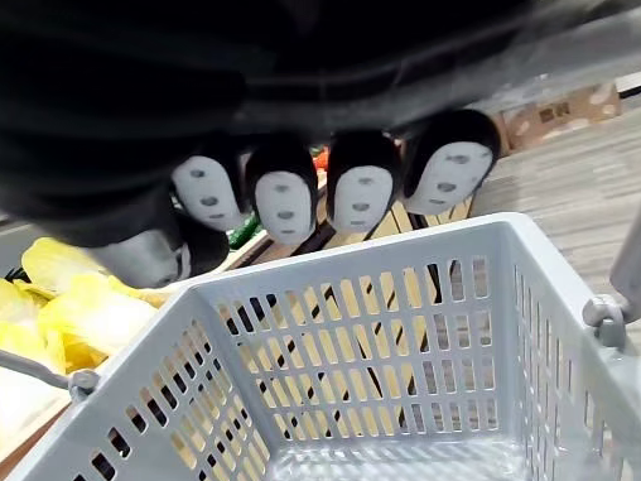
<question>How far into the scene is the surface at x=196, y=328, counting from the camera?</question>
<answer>I'd say 33.8 centimetres.</answer>
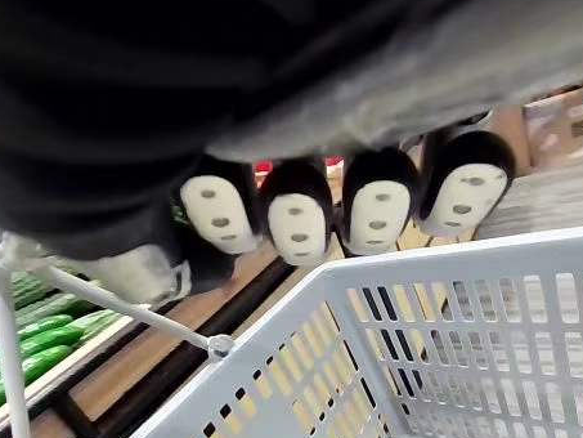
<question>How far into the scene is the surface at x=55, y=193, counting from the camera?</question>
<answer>I'd say 6.5 centimetres.</answer>
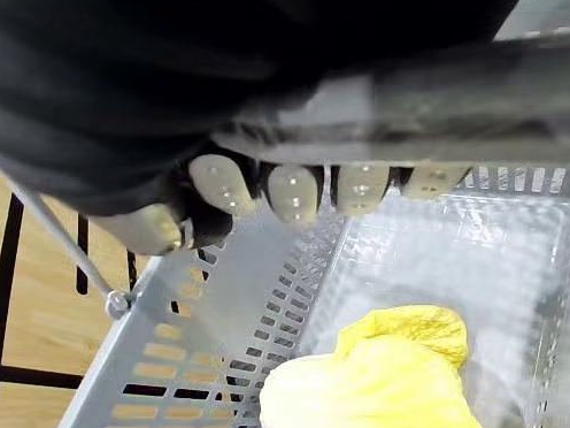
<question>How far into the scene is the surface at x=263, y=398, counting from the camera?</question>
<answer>I'd say 28.6 centimetres.</answer>
